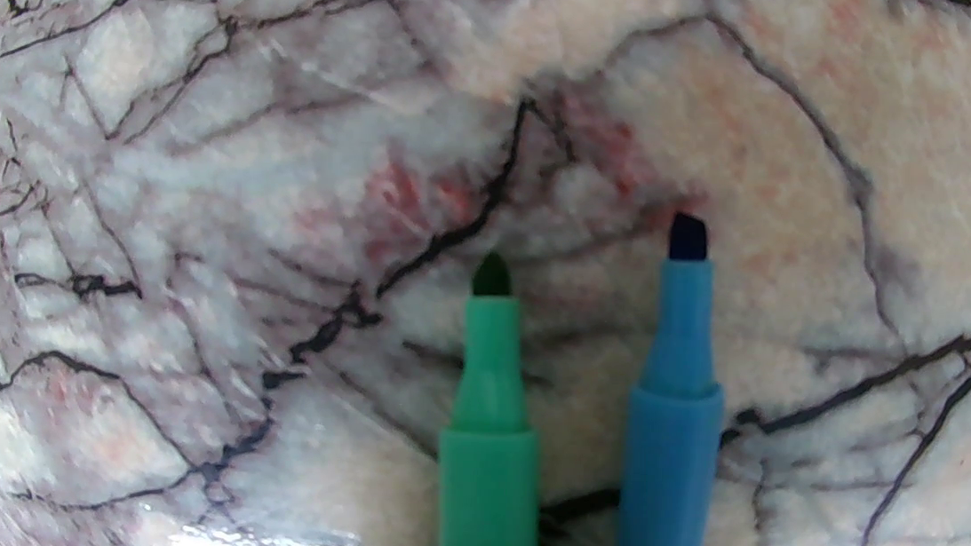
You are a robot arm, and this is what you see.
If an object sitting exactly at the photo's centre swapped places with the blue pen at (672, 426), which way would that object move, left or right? right
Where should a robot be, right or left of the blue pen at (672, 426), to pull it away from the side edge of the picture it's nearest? left
